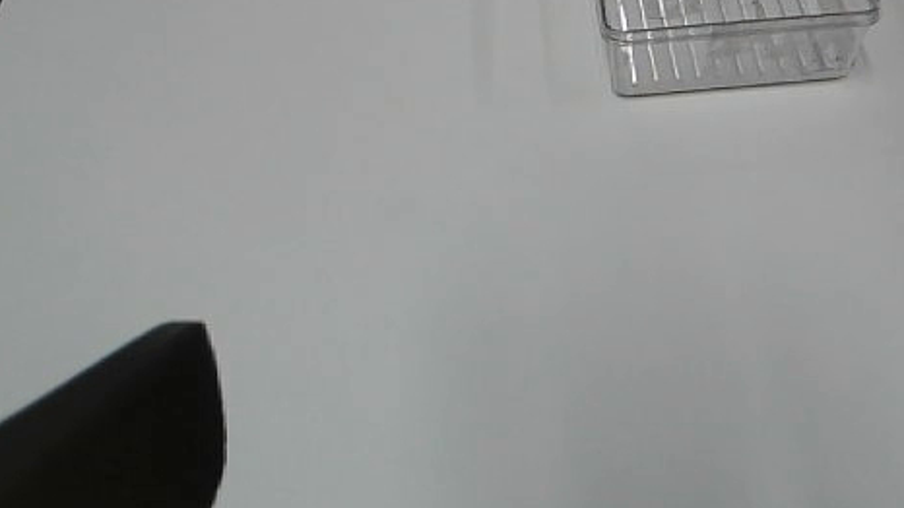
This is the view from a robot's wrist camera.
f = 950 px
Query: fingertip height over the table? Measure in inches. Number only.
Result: 9.5
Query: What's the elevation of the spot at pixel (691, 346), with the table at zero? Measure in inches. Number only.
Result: 0.0
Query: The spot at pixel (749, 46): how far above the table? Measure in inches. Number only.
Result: 1.0
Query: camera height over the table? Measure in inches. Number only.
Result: 13.9
